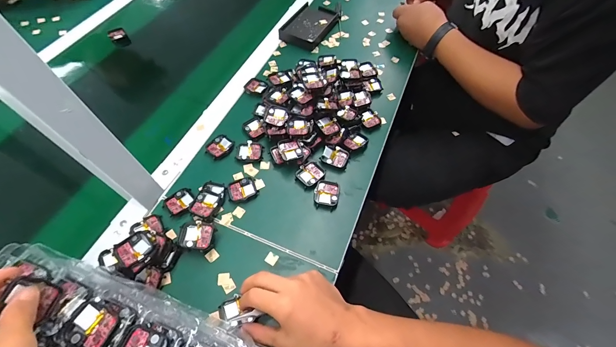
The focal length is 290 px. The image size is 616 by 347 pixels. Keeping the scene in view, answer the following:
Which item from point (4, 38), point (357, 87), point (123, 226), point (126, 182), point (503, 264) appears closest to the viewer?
point (4, 38)

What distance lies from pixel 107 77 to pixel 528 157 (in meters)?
1.43

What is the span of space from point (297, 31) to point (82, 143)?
0.51 metres

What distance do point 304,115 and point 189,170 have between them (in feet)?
0.71

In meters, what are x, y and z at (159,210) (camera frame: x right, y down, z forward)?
(-0.230, 0.057, 0.444)

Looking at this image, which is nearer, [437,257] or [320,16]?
[320,16]

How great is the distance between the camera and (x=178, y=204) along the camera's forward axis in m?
0.45

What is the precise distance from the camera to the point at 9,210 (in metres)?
0.66

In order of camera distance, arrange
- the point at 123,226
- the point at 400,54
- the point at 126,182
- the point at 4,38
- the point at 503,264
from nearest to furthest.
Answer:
the point at 4,38, the point at 126,182, the point at 123,226, the point at 400,54, the point at 503,264

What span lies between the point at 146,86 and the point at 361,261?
1.13 metres

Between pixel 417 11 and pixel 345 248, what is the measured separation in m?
0.51

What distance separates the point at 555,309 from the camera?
1.08 metres

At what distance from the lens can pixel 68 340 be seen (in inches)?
10.44

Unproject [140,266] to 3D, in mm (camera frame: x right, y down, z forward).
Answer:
(-216, 120, 369)

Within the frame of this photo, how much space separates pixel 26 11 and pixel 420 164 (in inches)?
42.80

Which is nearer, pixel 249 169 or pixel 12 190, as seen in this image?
pixel 249 169

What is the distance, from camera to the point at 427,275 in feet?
3.66

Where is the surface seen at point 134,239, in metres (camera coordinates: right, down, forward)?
(-0.231, 0.088, 0.382)

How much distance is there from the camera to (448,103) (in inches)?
26.74

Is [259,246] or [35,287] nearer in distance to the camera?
[35,287]

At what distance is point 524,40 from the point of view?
0.50 meters

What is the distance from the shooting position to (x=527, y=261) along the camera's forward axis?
114.8 cm

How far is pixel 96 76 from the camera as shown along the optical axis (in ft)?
3.60
